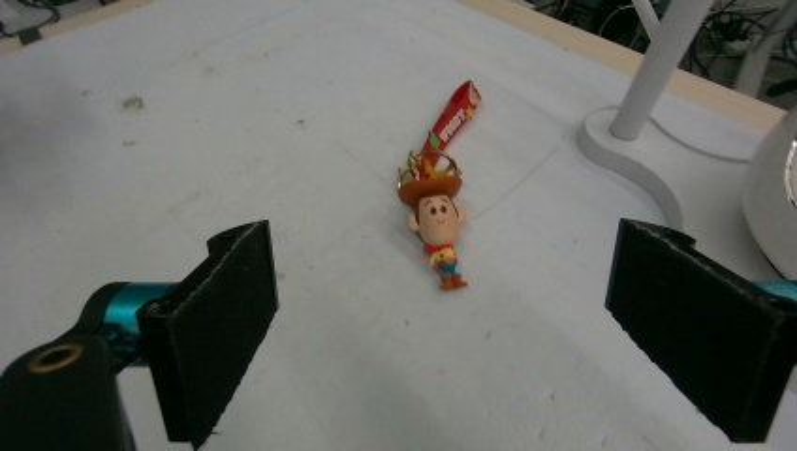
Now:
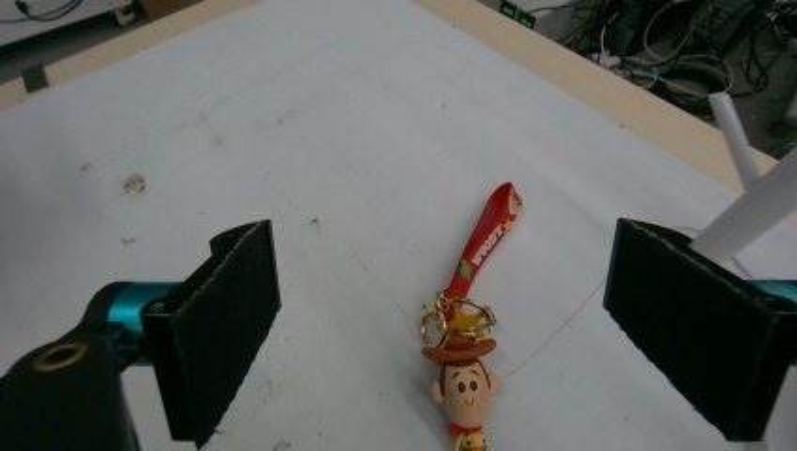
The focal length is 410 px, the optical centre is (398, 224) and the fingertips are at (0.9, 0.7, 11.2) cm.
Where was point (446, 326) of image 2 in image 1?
[419, 175]
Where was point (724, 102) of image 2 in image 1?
out of view
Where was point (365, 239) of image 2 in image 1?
[346, 131]
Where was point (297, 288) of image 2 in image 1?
[286, 169]
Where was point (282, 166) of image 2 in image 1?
[269, 85]
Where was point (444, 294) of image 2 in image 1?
[416, 154]
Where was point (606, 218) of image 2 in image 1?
[553, 111]
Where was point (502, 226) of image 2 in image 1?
[465, 111]
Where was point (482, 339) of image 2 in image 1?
[450, 175]
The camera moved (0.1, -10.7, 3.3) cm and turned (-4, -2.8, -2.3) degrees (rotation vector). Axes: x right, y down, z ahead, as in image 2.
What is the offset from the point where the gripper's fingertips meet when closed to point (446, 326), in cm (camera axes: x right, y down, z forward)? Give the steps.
Same point in image 1: (419, 175)
Lens distortion: small
Corrected for the turn = (419, 175) rotated by (4, 2.8, 2.3) degrees = (442, 147)
Disparity in y = 147 - 326 = -179 px
Pixels from centre = 147 - 224 = -77 px
Depth = (focal length · move down - pixels from centre · move ahead) / disparity = (410 · (-10.7) - (-77) · 3.3) / (-179) = (-4387 - (-254.1)) / (-179) = -4132.9 / (-179) = 23.1 cm
Right of the camera = (x - centre x) · depth / focal length = (446 - 398) · 23.1 / 410 = 2.7 cm
Down from the camera = (y - centre y) · depth / focal length = (326 - 224) · 23.1 / 410 = 5.7 cm
From the fingertips = (right, down, depth) - fingertips = (2.7, 5.7, 23.1) - (0.9, 0.7, 11.2) = (1.8, 5.0, 11.9) cm
Between the fingers? no
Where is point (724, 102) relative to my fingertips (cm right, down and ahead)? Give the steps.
Same point in image 1: out of view, so can't triangulate
Depth ≈ 19.3 cm
Right of the camera ≈ 15.5 cm
Down from the camera ≈ -5.8 cm
From the fingertips = (right, down, depth) - fingertips = (15.5, -5.8, 19.3) - (0.9, 0.7, 11.2) = (14.6, -6.5, 8.1) cm
Between the fingers? no
